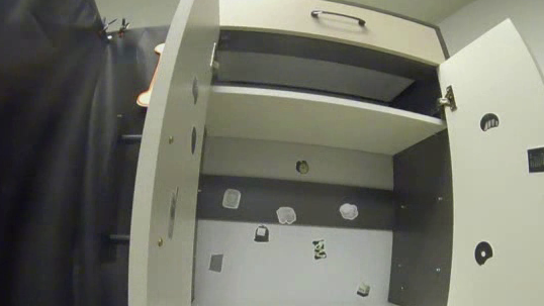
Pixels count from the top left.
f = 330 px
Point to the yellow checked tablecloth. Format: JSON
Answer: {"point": null}
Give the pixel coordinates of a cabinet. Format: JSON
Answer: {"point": [313, 173]}
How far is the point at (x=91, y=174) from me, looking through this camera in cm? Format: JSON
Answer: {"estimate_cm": 85.2}
